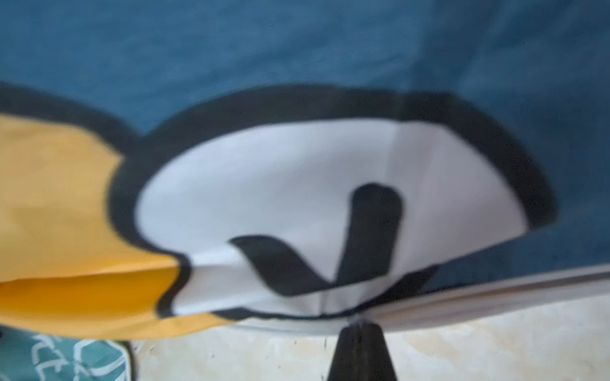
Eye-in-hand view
depth from camera for the spot at x=15, y=378
(in centimetres) Leave out the unit.
29.5
depth from camera for the spot at x=268, y=349
(in centimetres) Leave out the unit.
21.3
depth from camera for the spot at x=587, y=320
(in centimetres) Leave out the unit.
13.7
depth from camera for the spot at x=416, y=266
(in centimetres) Leave out the unit.
11.1
depth from camera for the spot at x=17, y=238
(in centimetres) Leave out the unit.
10.9
depth from camera for the spot at x=203, y=324
(in centimetres) Leave out the unit.
12.6
How much distance separates the camera from the spot at x=69, y=176? (in centimetres) Leave out the unit.
10.4
